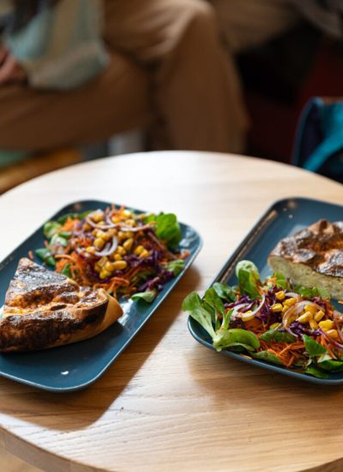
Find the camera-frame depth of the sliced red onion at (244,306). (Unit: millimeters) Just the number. 1030
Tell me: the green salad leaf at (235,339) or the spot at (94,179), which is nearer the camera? green salad leaf at (235,339)
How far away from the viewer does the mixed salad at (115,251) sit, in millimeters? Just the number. 1133
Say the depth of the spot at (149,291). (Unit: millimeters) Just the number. 1103
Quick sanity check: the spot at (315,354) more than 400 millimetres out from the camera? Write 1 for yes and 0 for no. 1
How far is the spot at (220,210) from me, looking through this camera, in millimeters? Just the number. 1282
